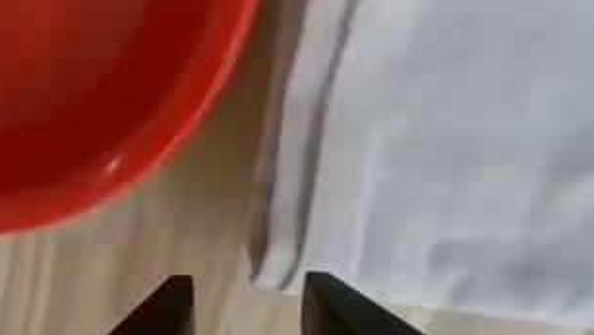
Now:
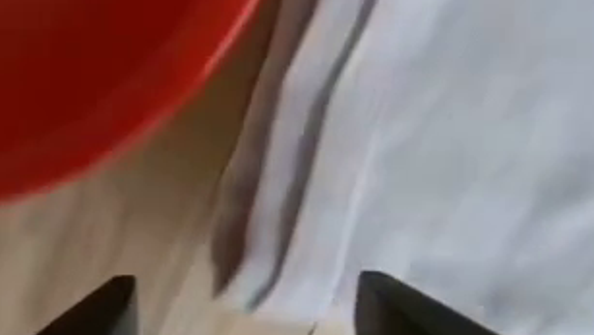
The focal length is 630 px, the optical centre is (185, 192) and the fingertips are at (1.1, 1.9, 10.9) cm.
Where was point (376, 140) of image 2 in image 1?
[375, 137]
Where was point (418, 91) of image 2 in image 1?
[406, 91]
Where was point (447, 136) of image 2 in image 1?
[442, 127]
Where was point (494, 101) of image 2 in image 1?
[481, 93]
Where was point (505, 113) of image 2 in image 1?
[495, 102]
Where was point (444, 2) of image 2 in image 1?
[414, 10]
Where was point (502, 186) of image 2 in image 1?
[507, 170]
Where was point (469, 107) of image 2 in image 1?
[460, 99]
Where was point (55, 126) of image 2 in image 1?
[105, 151]
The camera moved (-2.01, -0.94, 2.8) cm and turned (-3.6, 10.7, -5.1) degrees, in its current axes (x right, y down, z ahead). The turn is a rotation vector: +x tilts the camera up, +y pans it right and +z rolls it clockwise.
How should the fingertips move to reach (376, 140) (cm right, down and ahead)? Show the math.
Same point in image 1: (375, 137)
Lens distortion: small
With the camera's turn undone = (375, 137) rotated by (3.6, -10.7, 5.1) degrees = (259, 111)
Shift in x = 259 - 376 = -117 px
Pixels from centre = 259 - 185 = 74 px
Depth = (focal length * move right - pixels from centre * move ahead) / shift = (630 * (-2.01) - 74 * 2.8) / (-117) = (-1266.3 - 207.2) / (-117) = -1473.5 / (-117) = 12.6 cm
Right of the camera = (x - centre x) * depth / focal length = (376 - 185) * 12.6 / 630 = 3.8 cm
Down from the camera = (y - centre y) * depth / focal length = (140 - 192) * 12.6 / 630 = -1.0 cm
Offset = (right, down, depth) - fingertips = (3.8, -1.0, 12.6) - (1.1, 1.9, 10.9) = (2.7, -2.9, 1.7) cm
Is that point where the fingertips would close? no
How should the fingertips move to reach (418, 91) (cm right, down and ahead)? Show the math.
Same point in image 1: (406, 91)
Lens distortion: small
With the camera's turn undone = (406, 91) rotated by (3.6, -10.7, 5.1) degrees = (292, 70)
Shift in x = 292 - 418 = -126 px
Pixels from centre = 292 - 185 = 107 px
Depth = (focal length * move right - pixels from centre * move ahead) / shift = (630 * (-2.01) - 107 * 2.8) / (-126) = (-1266.3 - 299.6) / (-126) = -1565.9 / (-126) = 12.4 cm
Right of the camera = (x - centre x) * depth / focal length = (418 - 185) * 12.4 / 630 = 4.6 cm
Down from the camera = (y - centre y) * depth / focal length = (91 - 192) * 12.4 / 630 = -2.0 cm
Offset = (right, down, depth) - fingertips = (4.6, -2.0, 12.4) - (1.1, 1.9, 10.9) = (3.5, -3.9, 1.5) cm
Is that point where the fingertips would close? no
